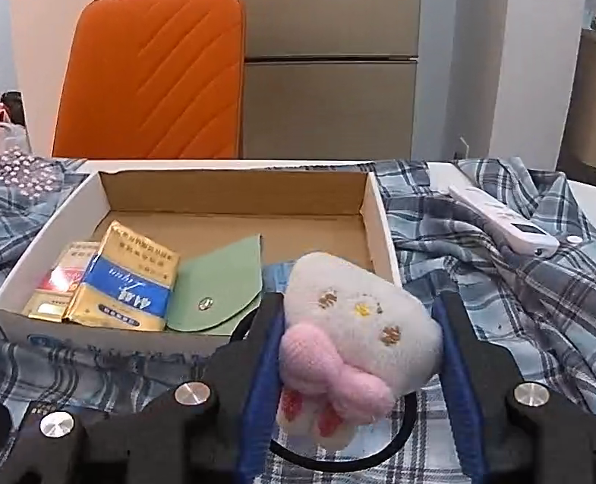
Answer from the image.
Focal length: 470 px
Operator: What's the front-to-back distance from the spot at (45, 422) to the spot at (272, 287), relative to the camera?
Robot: 19.7 cm.
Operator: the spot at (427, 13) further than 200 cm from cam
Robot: Nope.
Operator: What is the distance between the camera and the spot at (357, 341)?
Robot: 10.2 cm.
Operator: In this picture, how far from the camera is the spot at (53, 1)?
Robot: 138.5 cm.
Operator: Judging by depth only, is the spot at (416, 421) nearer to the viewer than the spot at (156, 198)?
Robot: Yep.
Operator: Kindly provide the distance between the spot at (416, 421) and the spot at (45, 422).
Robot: 18.4 cm.
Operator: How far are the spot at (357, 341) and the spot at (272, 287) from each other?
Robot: 16.9 cm.
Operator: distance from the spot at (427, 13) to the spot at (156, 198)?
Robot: 138.4 cm.
